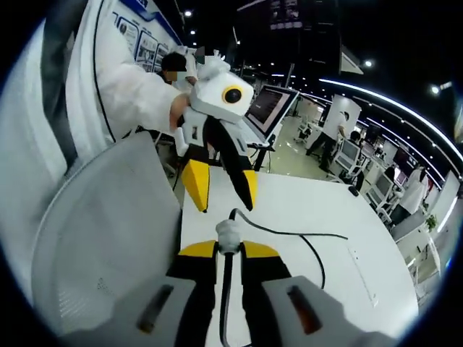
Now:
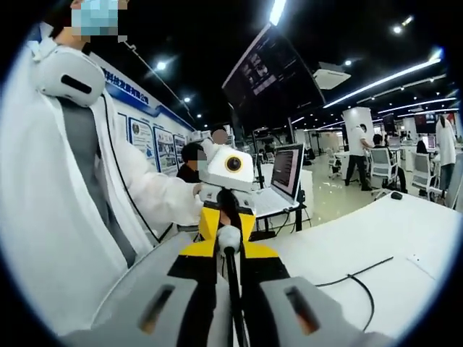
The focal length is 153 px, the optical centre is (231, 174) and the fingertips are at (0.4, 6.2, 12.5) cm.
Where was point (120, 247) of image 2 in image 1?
[60, 144]
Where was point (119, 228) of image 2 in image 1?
[66, 120]
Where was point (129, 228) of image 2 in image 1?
[79, 121]
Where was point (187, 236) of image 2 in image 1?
[148, 136]
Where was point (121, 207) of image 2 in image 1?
[80, 96]
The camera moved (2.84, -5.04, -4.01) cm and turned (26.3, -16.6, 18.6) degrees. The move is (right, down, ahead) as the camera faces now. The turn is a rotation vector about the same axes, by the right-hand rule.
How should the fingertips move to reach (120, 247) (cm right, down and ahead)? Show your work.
Match in image 1: (60, 144)
Lens distortion: too large to triangulate
Depth ~ 19.2 cm
Right of the camera ~ -19.5 cm
Down from the camera ~ 12.9 cm
From the fingertips = (right, down, depth) - fingertips = (-19.5, 12.9, 19.2) - (0.4, 6.2, 12.5) = (-19.9, 6.7, 6.7) cm
Between the fingers? no
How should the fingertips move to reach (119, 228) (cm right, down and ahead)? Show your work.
Match in image 1: (66, 120)
Lens distortion: too large to triangulate
Depth ~ 21.2 cm
Right of the camera ~ -20.5 cm
Down from the camera ~ 10.0 cm
From the fingertips = (right, down, depth) - fingertips = (-20.5, 10.0, 21.2) - (0.4, 6.2, 12.5) = (-20.9, 3.8, 8.7) cm
Between the fingers? no
